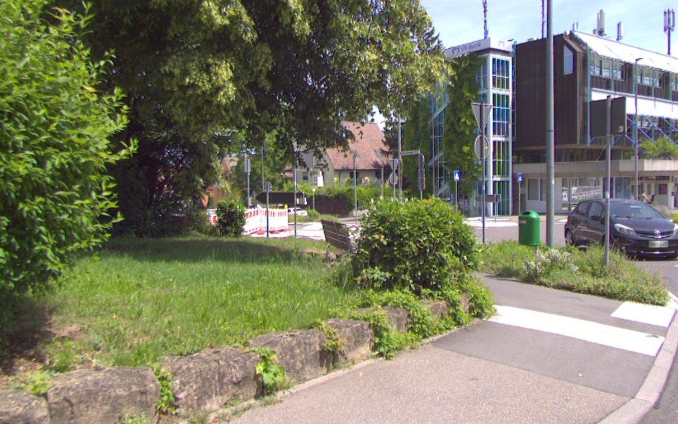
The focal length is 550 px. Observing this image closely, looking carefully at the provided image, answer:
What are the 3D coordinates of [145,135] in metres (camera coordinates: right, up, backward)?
(-5.55, 2.10, -15.55)

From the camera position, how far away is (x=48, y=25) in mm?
3339

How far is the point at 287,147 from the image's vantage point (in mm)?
9204

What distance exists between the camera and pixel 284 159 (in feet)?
29.9

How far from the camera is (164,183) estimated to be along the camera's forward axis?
16738mm

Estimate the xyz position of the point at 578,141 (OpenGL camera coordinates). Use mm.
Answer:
(18111, 5181, -42745)

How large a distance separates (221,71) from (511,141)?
39615 millimetres

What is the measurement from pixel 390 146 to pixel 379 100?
192ft

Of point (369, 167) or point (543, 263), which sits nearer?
point (543, 263)

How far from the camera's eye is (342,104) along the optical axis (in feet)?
28.7

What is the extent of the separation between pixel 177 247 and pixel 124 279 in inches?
181

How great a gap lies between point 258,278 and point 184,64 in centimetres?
276

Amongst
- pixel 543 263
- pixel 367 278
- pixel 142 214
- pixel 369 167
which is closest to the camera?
pixel 367 278

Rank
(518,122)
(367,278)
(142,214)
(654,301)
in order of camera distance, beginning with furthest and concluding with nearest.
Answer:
(518,122) → (142,214) → (654,301) → (367,278)

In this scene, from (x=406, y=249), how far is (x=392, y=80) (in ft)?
10.3

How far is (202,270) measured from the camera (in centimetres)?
667

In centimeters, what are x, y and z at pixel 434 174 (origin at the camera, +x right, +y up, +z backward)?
(813, 315, -4809)

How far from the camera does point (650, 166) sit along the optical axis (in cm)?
3892

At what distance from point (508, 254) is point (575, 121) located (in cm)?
3530

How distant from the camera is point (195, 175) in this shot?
14.2 m

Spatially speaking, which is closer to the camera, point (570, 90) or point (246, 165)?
point (246, 165)

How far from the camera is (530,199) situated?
46.5m

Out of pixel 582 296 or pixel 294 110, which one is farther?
pixel 294 110
